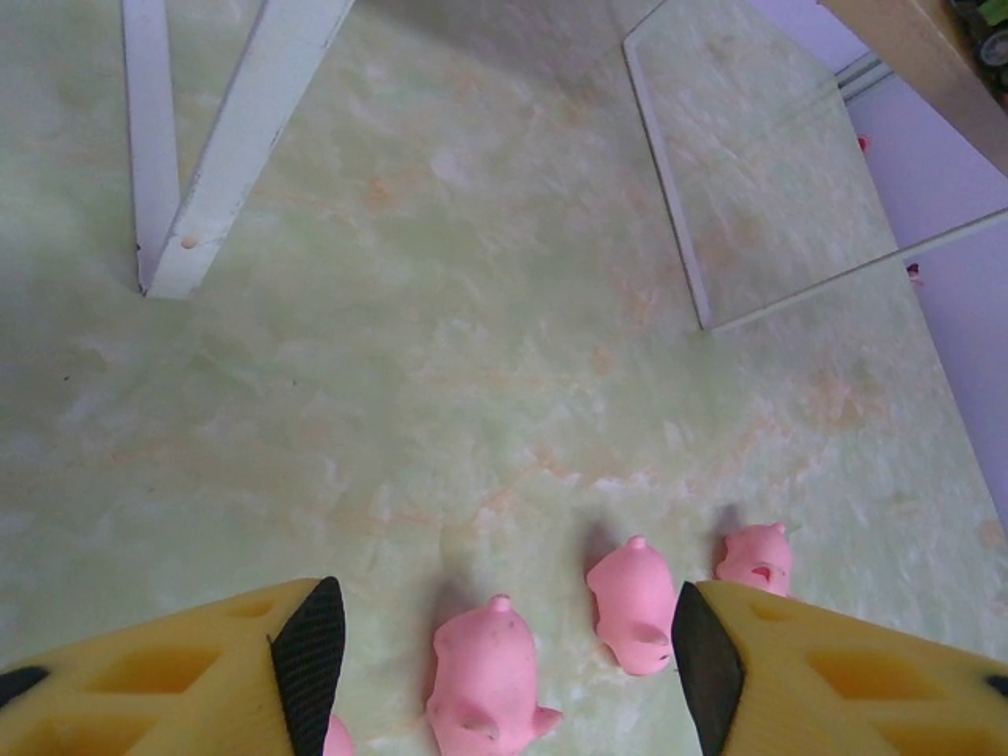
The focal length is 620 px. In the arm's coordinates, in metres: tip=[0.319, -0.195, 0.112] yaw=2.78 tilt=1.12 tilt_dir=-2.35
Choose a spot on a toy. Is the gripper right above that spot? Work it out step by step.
Toy: at (632, 586)
Where the gripper would land: (278, 613)
Offset right in the picture ≈ 0.119 m
Offset up in the picture ≈ 0.016 m
Picture right, in the arm's axes = (cos(yaw), sin(yaw)) = (cos(2.78), sin(2.78)) = (-0.935, 0.354)
Picture up, in the arm's axes = (-sin(yaw), cos(yaw)) = (-0.354, -0.935)
Move = offset right × picture right + offset up × picture up = 0.119 × (-0.935, 0.354) + 0.016 × (-0.354, -0.935) = (-0.117, 0.027) m
New position = tip + move = (0.319, -0.195) + (-0.117, 0.027) = (0.202, -0.168) m
Length of the move = √((-0.117)² + 0.027²) = 0.120 m
Lined up (within 0.02 m)? 0.120 ≥ 0.02, so no
